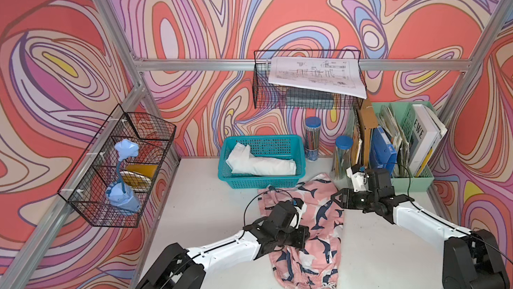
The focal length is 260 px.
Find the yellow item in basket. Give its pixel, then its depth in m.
(140, 177), 0.718 m
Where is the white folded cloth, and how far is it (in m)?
(240, 160), 1.117 m
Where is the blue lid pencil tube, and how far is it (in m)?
(313, 130), 1.093 m
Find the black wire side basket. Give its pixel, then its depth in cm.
(120, 176), 71.5 cm
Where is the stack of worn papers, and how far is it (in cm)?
(403, 166), 102.0 cm
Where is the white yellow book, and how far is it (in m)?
(429, 130), 0.944 m
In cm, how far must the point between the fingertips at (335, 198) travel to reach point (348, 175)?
10.3
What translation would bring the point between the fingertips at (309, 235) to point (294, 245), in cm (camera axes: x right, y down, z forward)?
-5.0, 1.1, -9.2
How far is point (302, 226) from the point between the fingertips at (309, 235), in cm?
10.5
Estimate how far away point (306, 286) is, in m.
0.82
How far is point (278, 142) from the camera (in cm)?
119.0
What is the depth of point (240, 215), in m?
0.69
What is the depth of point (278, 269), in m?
0.87
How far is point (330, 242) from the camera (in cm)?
90.3
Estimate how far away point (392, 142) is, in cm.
97.3
